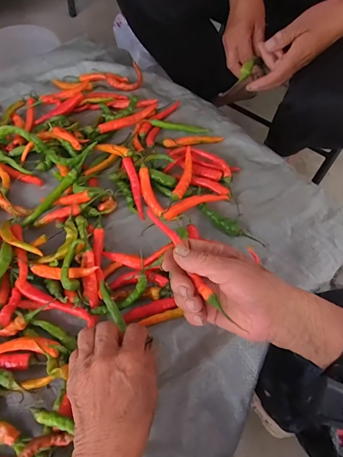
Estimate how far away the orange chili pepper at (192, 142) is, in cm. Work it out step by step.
Edges: (162, 144), (222, 137)
Real size ≈ 10.4 cm
Size in the image = √((222 − 162)² + (144 − 137)²) = 60 px
Focal length ≈ 330 px
Distance from the camera = focal length × real size ÷ size in the image = 330 × 10.4 ÷ 60 = 57.2 cm
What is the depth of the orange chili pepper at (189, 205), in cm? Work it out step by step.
Edges: (163, 217), (226, 195)
Real size ≈ 9.9 cm
Size in the image = √((226 − 163)² + (217 − 195)²) = 67 px
Distance from the camera = focal length × real size ÷ size in the image = 330 × 9.9 ÷ 67 = 48.8 cm
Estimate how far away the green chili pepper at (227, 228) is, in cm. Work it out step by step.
Edges: (201, 212), (265, 245)
Real size ≈ 10.0 cm
Size in the image = √((265 − 201)² + (245 − 212)²) = 72 px
Distance from the camera = focal length × real size ÷ size in the image = 330 × 10.0 ÷ 72 = 45.8 cm
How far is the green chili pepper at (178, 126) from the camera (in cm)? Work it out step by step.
Edges: (148, 121), (209, 131)
Real size ≈ 11.0 cm
Size in the image = √((209 − 148)² + (131 − 121)²) = 62 px
Distance from the camera = focal length × real size ÷ size in the image = 330 × 11.0 ÷ 62 = 58.5 cm
